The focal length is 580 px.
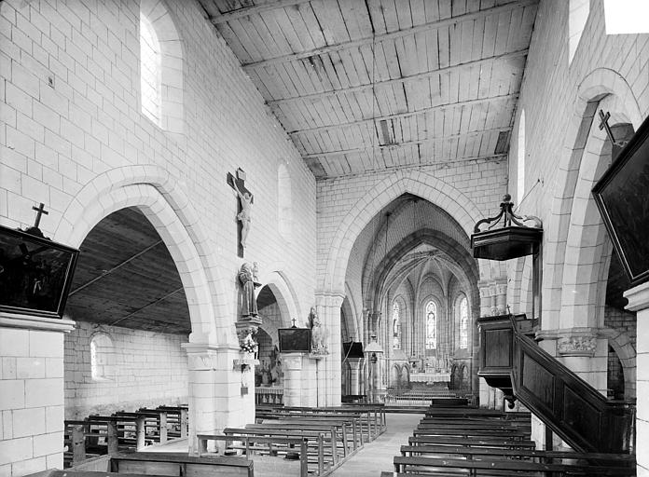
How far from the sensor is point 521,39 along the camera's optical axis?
10.5m

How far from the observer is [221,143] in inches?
406

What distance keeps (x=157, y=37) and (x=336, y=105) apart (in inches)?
201

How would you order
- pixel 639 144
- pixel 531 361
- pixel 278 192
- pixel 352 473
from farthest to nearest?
pixel 278 192, pixel 352 473, pixel 531 361, pixel 639 144

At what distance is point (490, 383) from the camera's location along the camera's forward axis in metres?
7.57

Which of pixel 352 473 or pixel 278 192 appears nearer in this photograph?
pixel 352 473

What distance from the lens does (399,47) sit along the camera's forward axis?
10742mm

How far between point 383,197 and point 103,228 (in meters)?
8.91

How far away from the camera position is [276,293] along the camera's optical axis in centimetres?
1384

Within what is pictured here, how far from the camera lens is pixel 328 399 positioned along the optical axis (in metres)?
15.9

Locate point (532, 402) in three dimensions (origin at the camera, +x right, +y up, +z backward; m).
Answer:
(2.27, -1.79, -6.30)

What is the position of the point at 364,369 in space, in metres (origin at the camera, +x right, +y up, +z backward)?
(1.61, -5.33, -23.58)

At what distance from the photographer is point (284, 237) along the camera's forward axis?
45.4ft

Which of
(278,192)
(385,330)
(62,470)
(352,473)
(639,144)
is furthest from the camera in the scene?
(385,330)

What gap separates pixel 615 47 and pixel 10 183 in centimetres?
538

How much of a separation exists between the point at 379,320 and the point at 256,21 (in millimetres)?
16641

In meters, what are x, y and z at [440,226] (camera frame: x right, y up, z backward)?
(4.50, 0.45, -22.44)

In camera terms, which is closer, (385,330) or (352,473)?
(352,473)

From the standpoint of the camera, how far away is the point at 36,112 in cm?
570

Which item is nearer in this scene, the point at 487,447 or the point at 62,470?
the point at 62,470

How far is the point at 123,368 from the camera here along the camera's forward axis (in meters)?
13.9

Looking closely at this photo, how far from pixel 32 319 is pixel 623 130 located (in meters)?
6.07

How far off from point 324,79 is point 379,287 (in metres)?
13.1
